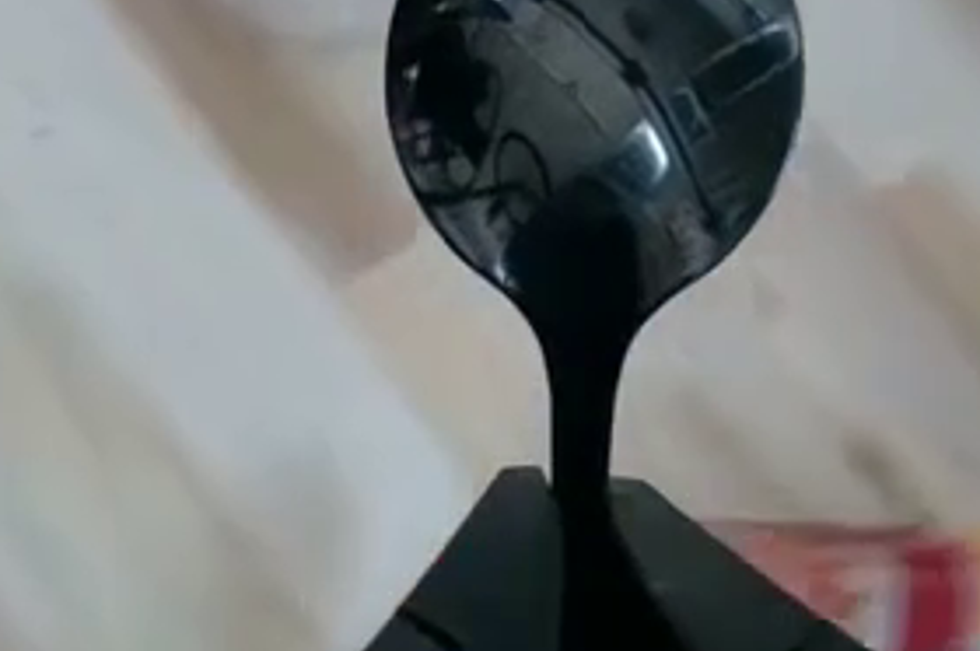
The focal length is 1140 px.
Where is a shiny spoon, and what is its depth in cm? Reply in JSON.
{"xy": [593, 33], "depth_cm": 10.0}
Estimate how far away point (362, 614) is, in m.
0.225
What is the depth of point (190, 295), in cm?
23.9
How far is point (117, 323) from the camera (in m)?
0.234
